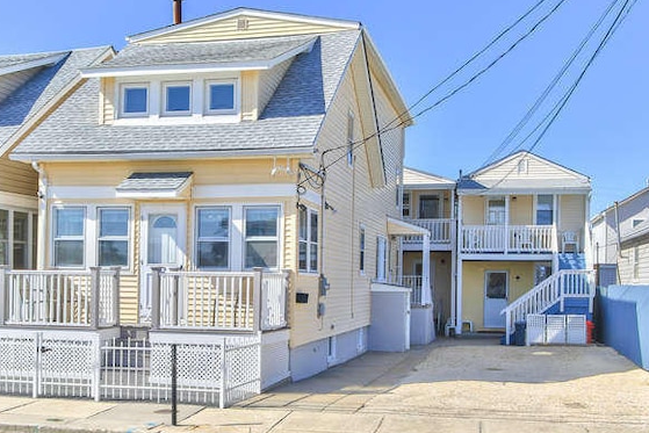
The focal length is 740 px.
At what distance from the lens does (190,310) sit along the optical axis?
13.7 m

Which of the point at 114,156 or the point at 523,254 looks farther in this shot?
the point at 523,254

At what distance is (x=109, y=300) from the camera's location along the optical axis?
13.7 meters

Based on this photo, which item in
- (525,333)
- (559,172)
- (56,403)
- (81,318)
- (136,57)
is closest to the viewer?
(56,403)

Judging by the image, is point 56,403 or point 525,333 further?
point 525,333

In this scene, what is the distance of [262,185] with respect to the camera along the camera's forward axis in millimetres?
13965

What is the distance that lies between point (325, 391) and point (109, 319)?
13.7 feet

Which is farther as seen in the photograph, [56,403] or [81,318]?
[81,318]

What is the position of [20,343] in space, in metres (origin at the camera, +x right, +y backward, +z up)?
(-5.02, -12.25, -2.09)

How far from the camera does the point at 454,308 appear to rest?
27.6 meters

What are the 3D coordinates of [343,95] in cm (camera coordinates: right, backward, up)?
(43, -1694, 276)

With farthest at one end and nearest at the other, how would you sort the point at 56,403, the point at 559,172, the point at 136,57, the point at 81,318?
the point at 559,172 → the point at 136,57 → the point at 81,318 → the point at 56,403

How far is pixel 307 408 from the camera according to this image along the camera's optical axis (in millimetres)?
11235

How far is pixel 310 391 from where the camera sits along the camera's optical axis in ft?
42.4

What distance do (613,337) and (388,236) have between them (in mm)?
7722

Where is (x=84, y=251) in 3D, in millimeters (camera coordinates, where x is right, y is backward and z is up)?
(-4790, -14792, -695)

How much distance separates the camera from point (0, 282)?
1339 cm

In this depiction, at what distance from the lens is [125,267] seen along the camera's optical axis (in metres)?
14.6

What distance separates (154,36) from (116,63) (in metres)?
2.96

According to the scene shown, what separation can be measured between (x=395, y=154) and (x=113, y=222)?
522 inches

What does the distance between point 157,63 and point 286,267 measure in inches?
201

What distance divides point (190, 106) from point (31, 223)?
4873mm

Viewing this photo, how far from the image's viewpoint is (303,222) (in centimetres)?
1437
